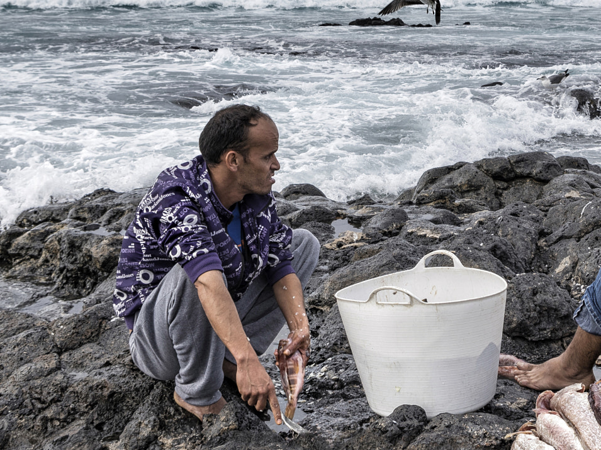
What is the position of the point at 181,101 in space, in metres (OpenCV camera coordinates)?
(-1.74, -1.86, 12.22)

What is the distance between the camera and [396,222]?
558 cm

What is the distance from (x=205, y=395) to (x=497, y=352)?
102 cm

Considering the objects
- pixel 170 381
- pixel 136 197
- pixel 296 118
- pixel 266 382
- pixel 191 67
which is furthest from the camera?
pixel 191 67

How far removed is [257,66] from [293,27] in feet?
29.6

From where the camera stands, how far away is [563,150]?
30.3 feet

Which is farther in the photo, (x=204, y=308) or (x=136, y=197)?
(x=136, y=197)

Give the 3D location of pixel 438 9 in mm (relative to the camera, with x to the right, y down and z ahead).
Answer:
(2631, -4158, 14883)

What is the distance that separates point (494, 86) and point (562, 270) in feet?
30.0

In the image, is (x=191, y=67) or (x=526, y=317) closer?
(x=526, y=317)

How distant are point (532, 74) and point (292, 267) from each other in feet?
39.4

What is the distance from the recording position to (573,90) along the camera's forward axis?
11.5 metres

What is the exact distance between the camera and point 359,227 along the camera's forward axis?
19.2 ft

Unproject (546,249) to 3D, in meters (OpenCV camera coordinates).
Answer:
(1.55, 0.17, 4.89)

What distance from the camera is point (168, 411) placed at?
298 centimetres

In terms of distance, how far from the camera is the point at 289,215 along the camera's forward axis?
624 centimetres

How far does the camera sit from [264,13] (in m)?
30.2

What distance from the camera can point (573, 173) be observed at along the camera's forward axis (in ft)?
22.2

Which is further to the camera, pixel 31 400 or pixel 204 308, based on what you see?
pixel 31 400

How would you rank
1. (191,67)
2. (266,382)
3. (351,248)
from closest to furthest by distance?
(266,382)
(351,248)
(191,67)

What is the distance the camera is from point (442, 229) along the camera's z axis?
5.28 metres

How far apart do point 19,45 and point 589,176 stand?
51.2ft

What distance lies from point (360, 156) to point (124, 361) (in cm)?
584
